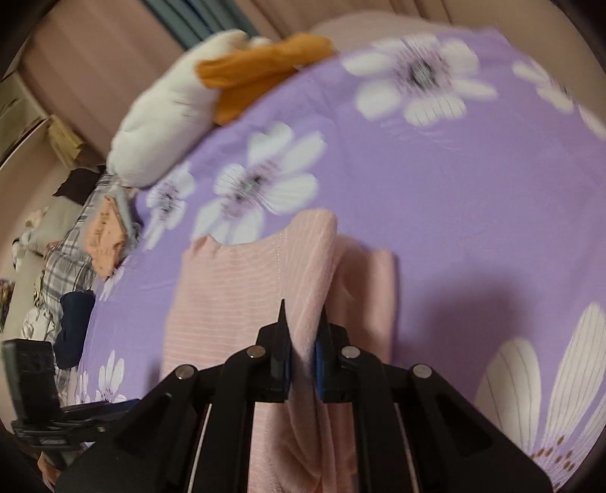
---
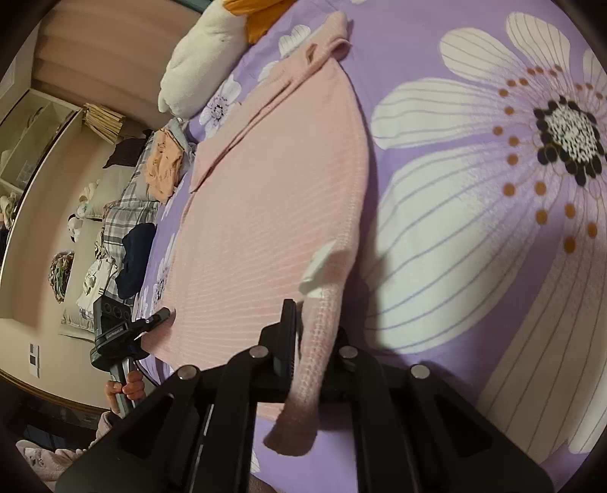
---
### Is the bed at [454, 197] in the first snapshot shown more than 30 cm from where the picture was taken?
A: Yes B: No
B

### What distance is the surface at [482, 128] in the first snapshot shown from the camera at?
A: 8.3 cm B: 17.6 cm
B

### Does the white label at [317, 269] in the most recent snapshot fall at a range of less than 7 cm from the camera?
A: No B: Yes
A

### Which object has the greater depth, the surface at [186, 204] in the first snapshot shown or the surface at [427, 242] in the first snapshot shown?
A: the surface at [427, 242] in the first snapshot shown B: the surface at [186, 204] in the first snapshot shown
B

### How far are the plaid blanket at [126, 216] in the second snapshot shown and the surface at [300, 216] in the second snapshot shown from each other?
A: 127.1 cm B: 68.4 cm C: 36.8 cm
A

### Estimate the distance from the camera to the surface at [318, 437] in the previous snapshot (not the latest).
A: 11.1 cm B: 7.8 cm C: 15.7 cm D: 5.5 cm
B

